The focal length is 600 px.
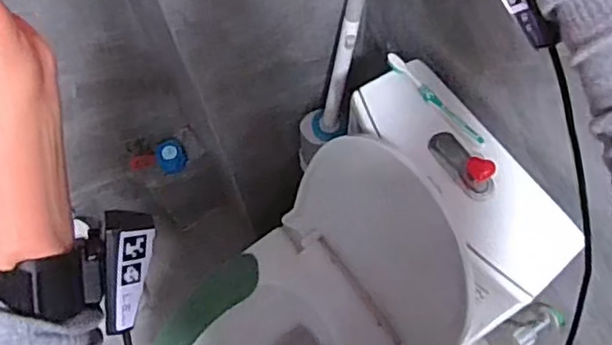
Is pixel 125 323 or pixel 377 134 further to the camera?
pixel 377 134

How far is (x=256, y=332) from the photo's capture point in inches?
49.96

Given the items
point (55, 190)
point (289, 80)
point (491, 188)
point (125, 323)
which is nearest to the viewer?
point (55, 190)

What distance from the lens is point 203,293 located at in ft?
3.580

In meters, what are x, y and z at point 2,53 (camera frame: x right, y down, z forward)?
(-0.140, -0.055, 0.278)

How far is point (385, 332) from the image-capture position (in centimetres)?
106.3

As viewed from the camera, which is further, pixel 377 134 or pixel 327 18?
pixel 327 18

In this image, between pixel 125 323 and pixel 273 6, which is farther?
pixel 273 6

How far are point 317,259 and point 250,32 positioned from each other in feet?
1.503

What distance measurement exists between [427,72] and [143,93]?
578 mm

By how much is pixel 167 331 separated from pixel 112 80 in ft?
1.536

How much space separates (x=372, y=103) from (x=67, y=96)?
1.840 ft

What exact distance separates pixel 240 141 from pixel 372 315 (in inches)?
15.55

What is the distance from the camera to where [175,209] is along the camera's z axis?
152.2 cm

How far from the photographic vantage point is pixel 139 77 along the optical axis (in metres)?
1.129

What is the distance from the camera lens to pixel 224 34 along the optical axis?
830 millimetres

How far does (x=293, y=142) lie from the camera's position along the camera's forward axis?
1.209 metres

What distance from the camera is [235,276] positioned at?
3.643 feet

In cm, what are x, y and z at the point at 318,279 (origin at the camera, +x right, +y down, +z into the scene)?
(2.4, 20.1, 112.9)

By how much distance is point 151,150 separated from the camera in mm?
1316

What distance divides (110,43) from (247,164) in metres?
0.344

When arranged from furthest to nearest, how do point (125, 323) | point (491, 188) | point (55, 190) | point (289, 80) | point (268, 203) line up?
point (268, 203), point (289, 80), point (491, 188), point (125, 323), point (55, 190)

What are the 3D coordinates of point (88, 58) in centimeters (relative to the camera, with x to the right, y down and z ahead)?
(-37.1, -19.4, 102.6)
